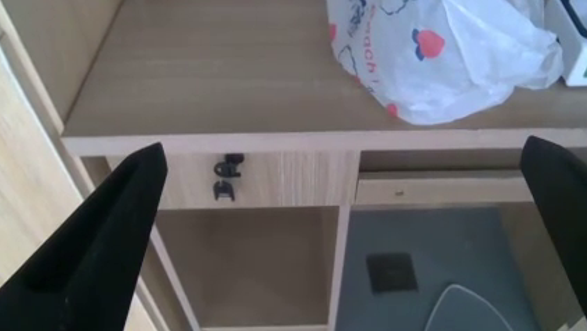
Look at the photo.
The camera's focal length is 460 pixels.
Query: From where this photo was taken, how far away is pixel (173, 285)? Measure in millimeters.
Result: 723 mm
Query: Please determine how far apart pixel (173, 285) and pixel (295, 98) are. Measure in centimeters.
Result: 39.4 cm
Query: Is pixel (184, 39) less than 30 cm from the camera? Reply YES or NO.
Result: NO
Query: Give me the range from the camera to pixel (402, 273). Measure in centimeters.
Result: 105.9 cm
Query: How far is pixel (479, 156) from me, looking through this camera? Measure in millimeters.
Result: 562 mm
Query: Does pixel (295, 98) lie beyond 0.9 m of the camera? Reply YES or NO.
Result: NO
